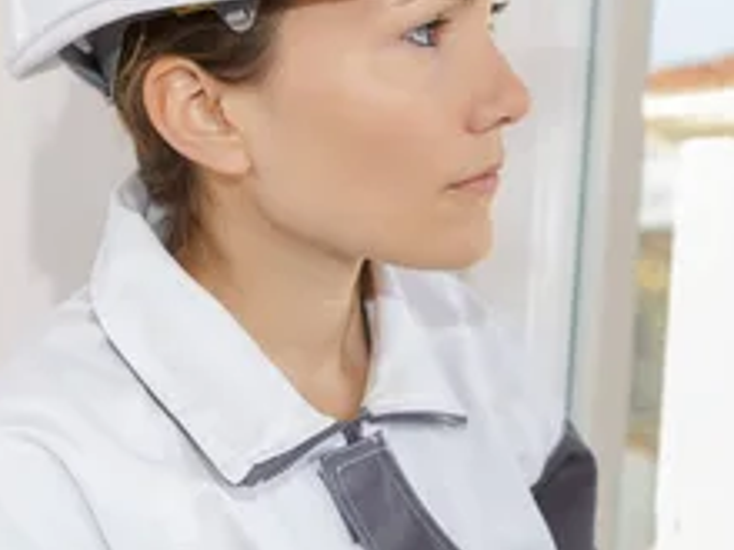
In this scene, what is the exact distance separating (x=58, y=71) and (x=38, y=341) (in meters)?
0.41

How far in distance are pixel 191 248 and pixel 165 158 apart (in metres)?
0.05

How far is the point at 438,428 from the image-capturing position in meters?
0.92

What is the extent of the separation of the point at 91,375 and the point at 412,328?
0.59 ft

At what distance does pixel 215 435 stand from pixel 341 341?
155 mm

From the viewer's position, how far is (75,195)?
4.11 feet

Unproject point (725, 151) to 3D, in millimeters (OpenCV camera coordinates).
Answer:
(230, -79, 1181)

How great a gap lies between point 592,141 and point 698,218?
0.28ft

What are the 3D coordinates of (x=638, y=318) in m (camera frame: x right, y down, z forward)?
(0.18, 0.03, 1.21)

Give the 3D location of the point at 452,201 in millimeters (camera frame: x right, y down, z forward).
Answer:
(39, -33, 844)

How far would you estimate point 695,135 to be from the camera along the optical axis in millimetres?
1199

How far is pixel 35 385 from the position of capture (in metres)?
0.82

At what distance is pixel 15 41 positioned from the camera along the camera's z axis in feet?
2.86

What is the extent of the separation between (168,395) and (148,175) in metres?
0.15

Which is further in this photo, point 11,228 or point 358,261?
point 11,228

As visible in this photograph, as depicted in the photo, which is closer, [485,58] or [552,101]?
[485,58]

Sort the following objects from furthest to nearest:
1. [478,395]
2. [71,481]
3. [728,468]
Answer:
1. [728,468]
2. [478,395]
3. [71,481]

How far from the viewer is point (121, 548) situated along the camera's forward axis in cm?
77

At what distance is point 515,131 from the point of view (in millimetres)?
1178

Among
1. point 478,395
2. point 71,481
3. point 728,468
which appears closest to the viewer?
point 71,481

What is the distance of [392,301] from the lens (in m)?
0.94

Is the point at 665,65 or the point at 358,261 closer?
the point at 358,261

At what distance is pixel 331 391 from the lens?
93cm
